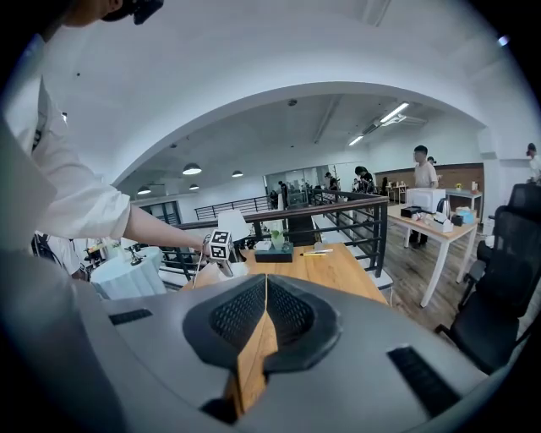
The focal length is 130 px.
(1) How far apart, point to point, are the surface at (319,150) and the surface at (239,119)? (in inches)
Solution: Roughly 148.8 in.
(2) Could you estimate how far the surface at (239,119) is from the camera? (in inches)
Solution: Roughly 127.8 in.
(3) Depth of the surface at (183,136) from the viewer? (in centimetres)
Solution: Roughly 136.2 cm.
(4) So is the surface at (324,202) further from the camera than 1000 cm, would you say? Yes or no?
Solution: No.
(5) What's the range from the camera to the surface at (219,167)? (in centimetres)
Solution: Roughly 589.9 cm.
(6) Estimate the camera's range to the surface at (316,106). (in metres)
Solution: Roughly 3.008 m.
